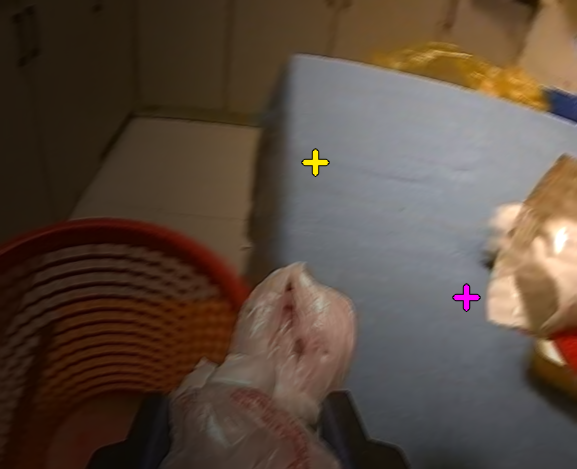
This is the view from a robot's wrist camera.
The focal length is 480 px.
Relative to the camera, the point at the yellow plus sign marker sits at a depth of 41.0 cm.
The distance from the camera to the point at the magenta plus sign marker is 31.4 cm.
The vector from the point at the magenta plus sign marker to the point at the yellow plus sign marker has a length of 17.3 cm.
